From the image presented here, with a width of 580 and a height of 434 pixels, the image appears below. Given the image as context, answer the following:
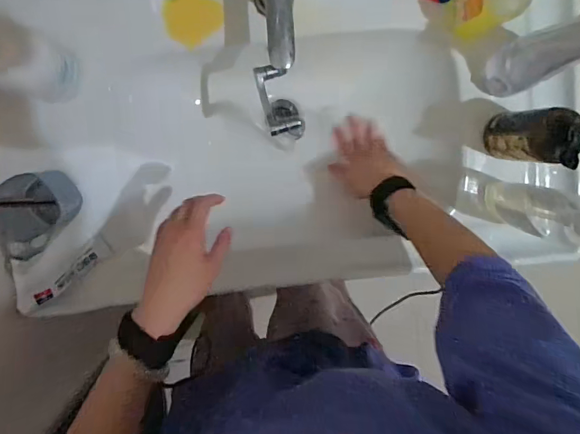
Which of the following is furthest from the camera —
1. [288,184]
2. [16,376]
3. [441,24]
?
[288,184]

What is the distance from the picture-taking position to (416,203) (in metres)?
0.510

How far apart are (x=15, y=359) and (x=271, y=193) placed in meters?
0.428

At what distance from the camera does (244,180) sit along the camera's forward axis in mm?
711

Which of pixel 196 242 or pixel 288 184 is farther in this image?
pixel 288 184

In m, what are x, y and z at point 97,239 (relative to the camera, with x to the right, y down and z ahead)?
(-0.275, 0.031, 0.588)

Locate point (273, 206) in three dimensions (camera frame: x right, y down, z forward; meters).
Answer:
(-0.029, -0.019, 0.722)

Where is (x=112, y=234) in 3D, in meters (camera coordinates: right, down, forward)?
(-0.256, 0.024, 0.597)

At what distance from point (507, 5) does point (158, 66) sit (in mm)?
466

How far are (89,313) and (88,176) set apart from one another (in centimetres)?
19.0

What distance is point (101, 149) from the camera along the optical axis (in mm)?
580

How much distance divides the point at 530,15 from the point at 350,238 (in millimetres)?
409

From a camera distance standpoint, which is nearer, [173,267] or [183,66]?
[173,267]

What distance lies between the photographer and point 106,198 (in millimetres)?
593

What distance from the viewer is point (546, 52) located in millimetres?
521

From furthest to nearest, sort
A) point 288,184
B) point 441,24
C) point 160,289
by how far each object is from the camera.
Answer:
point 288,184, point 441,24, point 160,289

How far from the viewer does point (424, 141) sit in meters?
0.646

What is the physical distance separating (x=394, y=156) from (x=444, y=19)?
0.208 m

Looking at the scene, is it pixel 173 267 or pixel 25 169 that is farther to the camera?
pixel 25 169

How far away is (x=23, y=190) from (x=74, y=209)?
67mm

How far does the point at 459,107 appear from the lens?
60.7 cm

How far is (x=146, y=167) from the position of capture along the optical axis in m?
0.632

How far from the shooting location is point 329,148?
69.9 centimetres
